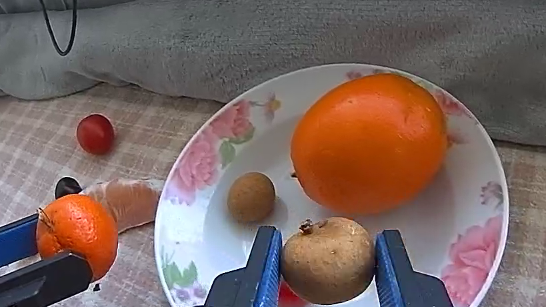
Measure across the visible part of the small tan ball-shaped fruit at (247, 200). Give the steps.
Real size ≈ 2.8 cm
Endpoints: (226, 208), (275, 190)
Size in the image = √((275 - 226)² + (208 - 190)²) = 52 px
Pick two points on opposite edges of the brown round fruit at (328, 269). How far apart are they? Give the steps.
Real size ≈ 2.6 cm
Endpoints: (328, 218), (328, 305)
Size in the image = 305 - 218 = 87 px
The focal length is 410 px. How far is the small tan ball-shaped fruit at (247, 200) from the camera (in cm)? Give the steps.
Depth = focal length · real size / size in the image = 410 · 2.8 / 52 = 22.1 cm
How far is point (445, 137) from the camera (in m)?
0.18
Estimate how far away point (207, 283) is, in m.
0.19
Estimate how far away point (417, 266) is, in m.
0.18
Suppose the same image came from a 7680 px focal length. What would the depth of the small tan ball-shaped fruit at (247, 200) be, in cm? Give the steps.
Depth = focal length · real size / size in the image = 7680 · 2.8 / 52 = 413.5 cm
